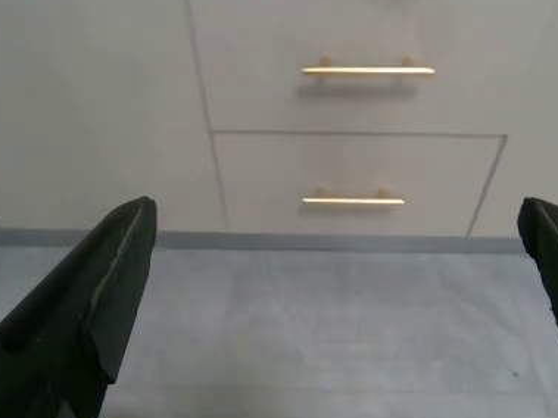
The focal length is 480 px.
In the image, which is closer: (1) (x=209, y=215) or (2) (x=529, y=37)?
(2) (x=529, y=37)

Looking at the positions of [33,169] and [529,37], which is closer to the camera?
[529,37]

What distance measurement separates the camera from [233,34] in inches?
22.40

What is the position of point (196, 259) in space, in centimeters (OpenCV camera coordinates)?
(-14.4, 8.9, 85.7)

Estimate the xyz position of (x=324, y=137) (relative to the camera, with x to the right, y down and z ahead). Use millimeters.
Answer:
(65, -101, 680)

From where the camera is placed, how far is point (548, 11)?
0.525m

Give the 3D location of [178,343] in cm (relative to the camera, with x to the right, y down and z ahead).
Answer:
(-15.6, 21.1, 75.7)

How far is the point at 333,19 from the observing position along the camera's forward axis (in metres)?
0.547

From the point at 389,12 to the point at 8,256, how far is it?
0.764 meters

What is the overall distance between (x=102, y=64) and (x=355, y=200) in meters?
0.410

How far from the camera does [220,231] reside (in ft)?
2.766

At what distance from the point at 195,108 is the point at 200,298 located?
32.3 cm

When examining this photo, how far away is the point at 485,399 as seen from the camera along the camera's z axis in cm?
67.4

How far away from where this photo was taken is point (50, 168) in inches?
29.92

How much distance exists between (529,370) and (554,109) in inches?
15.09

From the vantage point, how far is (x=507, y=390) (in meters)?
0.679

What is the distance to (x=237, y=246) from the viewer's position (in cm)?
86.6

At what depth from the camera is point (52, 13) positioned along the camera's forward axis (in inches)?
22.28

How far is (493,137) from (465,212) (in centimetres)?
16.3

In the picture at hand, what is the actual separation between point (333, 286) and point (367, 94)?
336mm
